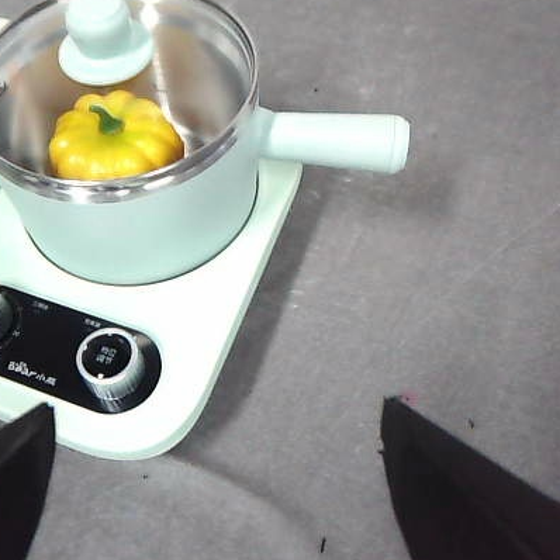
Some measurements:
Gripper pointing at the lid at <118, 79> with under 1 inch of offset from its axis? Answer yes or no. no
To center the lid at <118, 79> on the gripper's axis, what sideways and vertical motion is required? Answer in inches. left: 2 inches; up: 2 inches
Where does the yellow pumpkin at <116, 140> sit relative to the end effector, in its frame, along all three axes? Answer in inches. left: 2 inches; up: 0 inches; forward: 11 inches
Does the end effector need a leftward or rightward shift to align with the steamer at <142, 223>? left
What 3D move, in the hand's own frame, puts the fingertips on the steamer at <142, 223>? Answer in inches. left: 1 inch; down: 1 inch; forward: 8 inches
